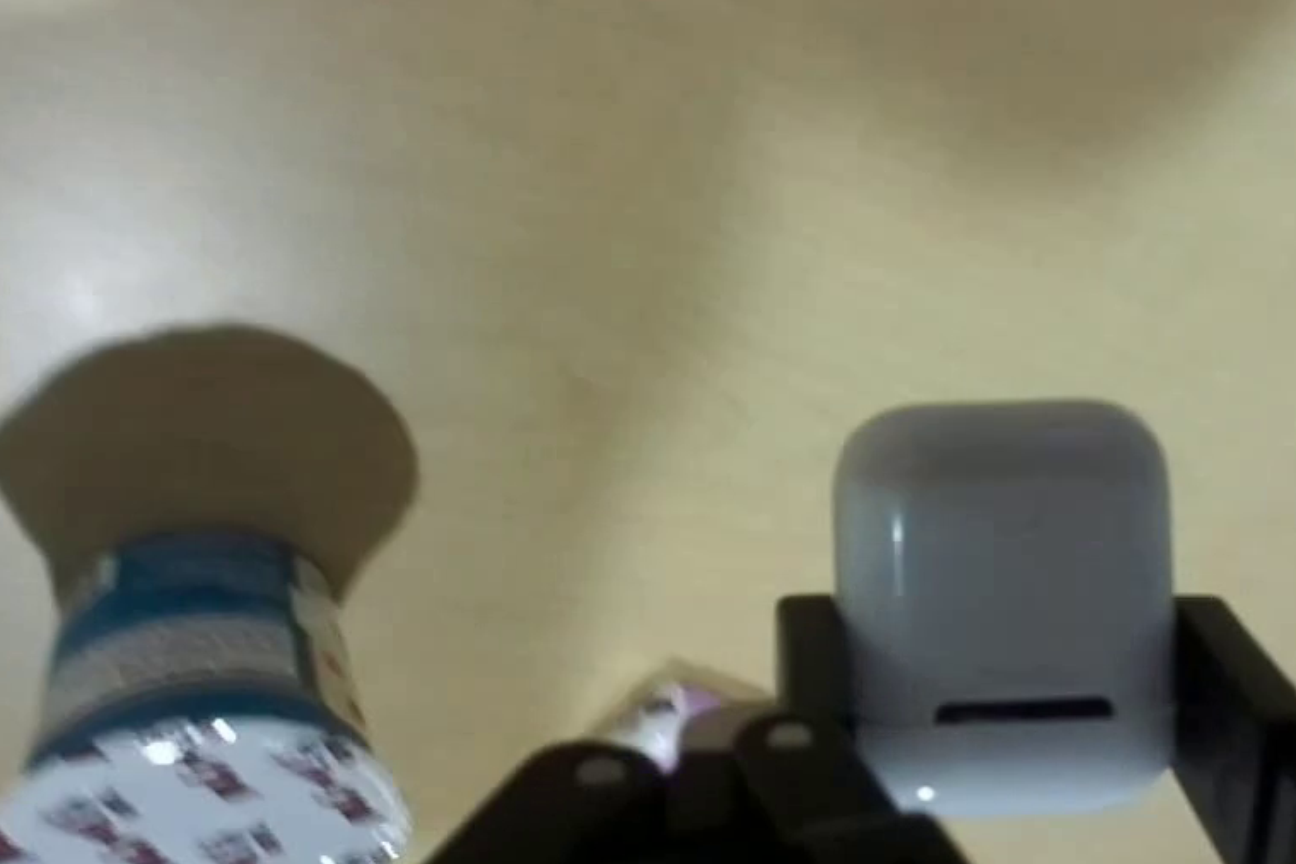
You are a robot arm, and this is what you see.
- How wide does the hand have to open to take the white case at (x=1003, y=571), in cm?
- Approximately 4.2 cm.
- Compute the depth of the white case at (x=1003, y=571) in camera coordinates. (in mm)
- Approximately 155 mm.
